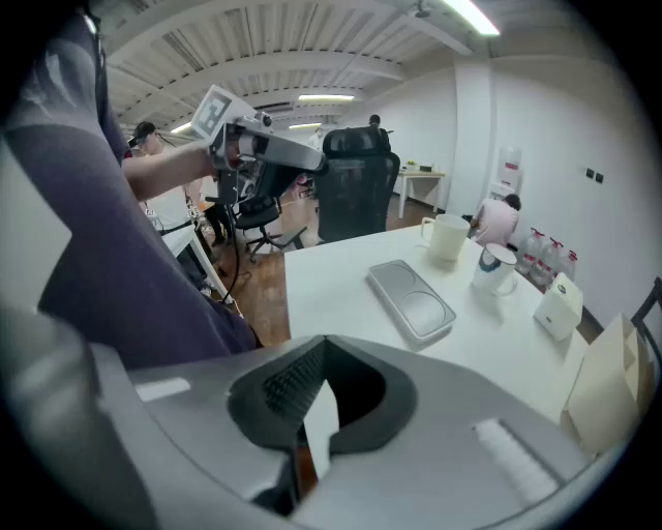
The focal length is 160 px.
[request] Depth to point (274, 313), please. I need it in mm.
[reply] Close to 1127 millimetres.
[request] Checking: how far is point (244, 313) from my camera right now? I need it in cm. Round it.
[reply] 115 centimetres from the camera.
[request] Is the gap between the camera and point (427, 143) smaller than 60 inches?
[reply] no
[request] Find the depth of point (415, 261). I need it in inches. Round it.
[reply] The camera is 11 inches from point (415, 261).
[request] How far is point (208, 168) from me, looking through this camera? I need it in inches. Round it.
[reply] Close to 7 inches.
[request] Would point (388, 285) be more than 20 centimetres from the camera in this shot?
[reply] yes
